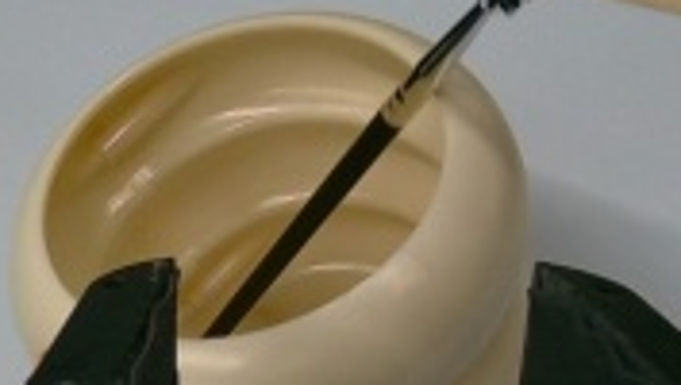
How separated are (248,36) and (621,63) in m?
0.15

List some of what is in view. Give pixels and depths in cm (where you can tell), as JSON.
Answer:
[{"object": "ribbed cream pot", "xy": [302, 356], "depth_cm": 13.7}, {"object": "bristle-tipped brush", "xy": [352, 167]}]

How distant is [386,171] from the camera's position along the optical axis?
0.667ft

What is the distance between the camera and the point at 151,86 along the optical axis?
187 millimetres

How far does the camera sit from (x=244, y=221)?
0.692 feet

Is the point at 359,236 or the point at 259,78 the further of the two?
the point at 359,236

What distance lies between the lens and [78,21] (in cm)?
36.7

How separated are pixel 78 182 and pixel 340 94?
0.204 feet

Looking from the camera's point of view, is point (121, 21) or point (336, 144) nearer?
point (336, 144)

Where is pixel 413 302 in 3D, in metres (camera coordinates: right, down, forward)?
(0.012, 0.018, 0.141)

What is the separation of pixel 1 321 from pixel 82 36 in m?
0.14

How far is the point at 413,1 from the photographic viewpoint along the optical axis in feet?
1.08

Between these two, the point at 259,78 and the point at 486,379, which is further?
the point at 259,78

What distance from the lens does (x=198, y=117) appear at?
0.20 metres

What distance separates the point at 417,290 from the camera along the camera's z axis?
0.14m

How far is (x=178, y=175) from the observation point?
0.20 meters

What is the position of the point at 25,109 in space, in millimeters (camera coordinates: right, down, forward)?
(-130, -34, 338)

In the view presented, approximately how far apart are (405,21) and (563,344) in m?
0.25
